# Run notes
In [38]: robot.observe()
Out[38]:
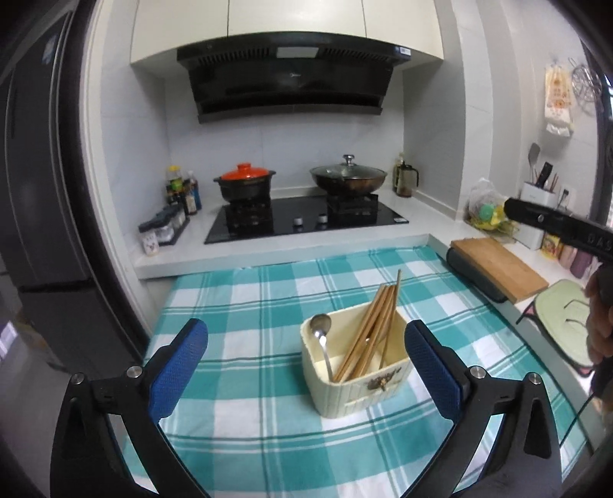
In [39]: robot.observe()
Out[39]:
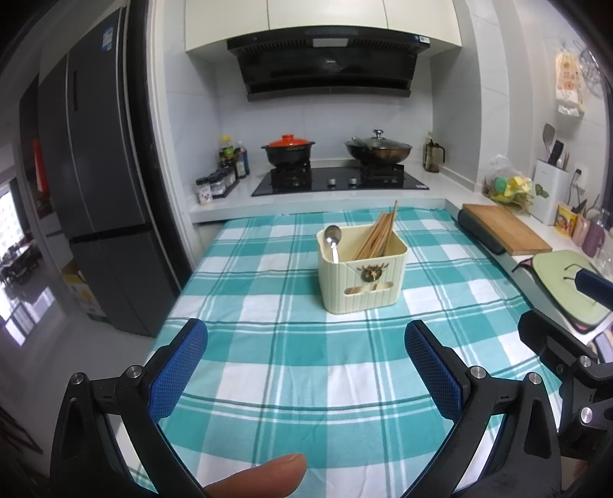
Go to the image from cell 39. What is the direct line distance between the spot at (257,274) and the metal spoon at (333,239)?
0.21 m
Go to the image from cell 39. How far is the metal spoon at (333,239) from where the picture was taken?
0.49 m
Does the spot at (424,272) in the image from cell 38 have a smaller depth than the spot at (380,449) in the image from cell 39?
no
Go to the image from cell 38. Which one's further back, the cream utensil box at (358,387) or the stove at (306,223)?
the stove
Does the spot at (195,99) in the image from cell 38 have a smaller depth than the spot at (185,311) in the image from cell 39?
no
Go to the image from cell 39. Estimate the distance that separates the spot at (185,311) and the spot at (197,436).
0.29 m
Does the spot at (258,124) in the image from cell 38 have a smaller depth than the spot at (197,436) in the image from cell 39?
no
